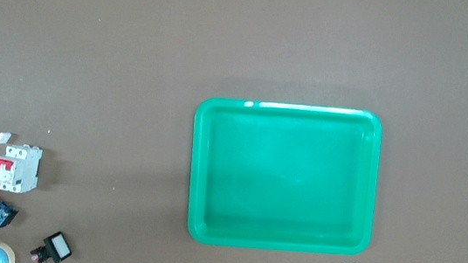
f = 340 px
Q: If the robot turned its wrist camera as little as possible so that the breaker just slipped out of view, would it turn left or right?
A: right
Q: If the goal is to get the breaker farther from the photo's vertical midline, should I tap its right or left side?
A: right
